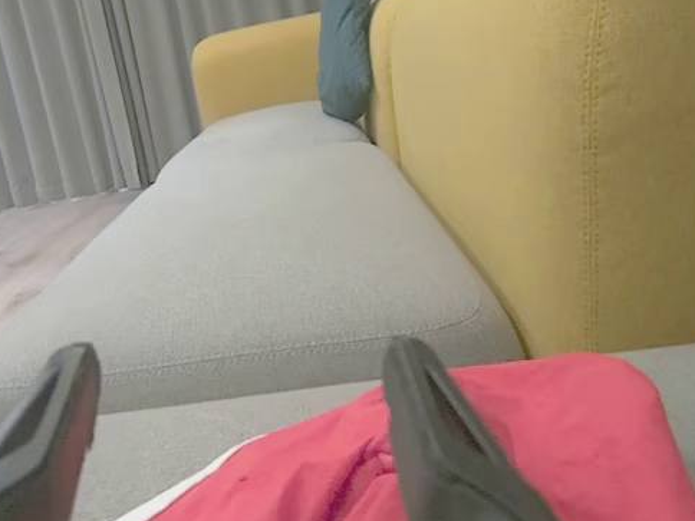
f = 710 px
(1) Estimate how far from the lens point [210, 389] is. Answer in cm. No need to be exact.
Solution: approximately 63 cm
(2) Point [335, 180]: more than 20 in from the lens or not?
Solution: yes
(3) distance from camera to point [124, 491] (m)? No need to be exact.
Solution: approximately 0.36 m
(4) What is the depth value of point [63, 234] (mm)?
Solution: approximately 2829 mm
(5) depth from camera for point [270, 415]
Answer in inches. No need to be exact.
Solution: approximately 17 in
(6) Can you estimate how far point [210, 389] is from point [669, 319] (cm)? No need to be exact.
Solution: approximately 38 cm
